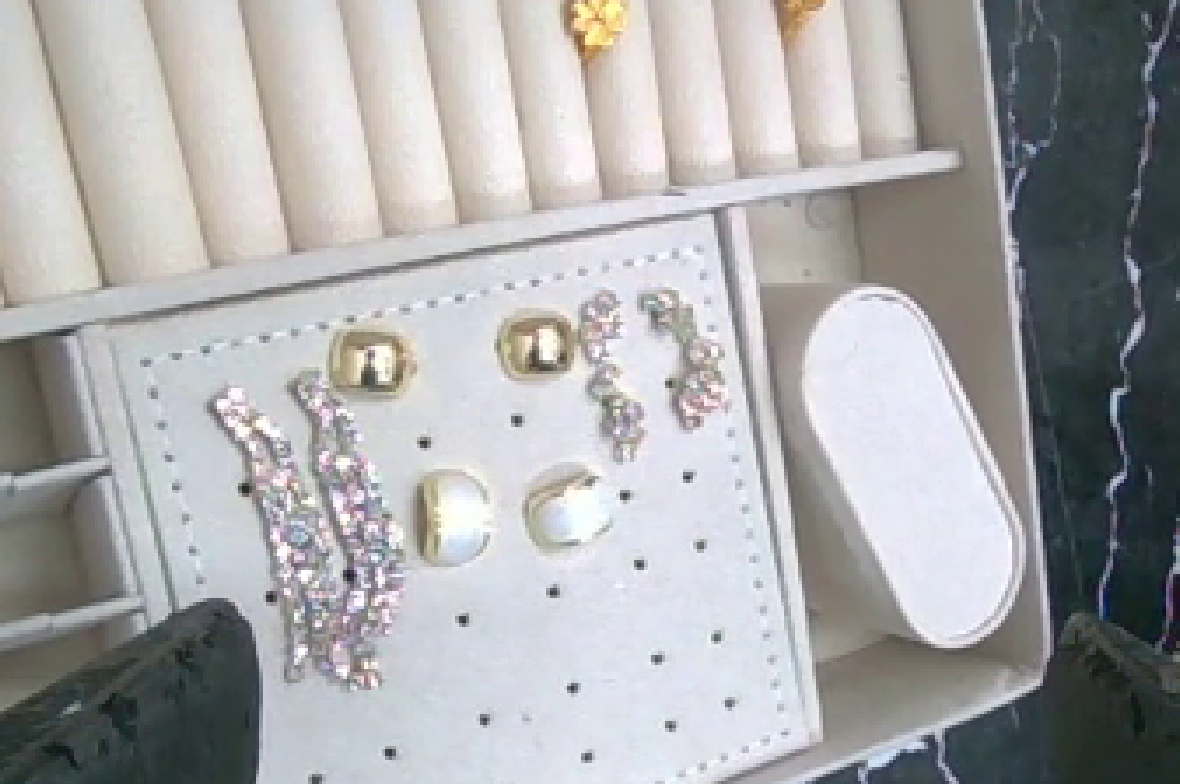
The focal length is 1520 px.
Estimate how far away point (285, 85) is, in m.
0.225
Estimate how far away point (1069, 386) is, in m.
0.404
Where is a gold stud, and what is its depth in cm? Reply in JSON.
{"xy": [372, 362], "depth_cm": 22.5}
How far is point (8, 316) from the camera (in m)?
0.200
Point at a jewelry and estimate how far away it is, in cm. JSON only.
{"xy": [702, 362], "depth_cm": 25.5}
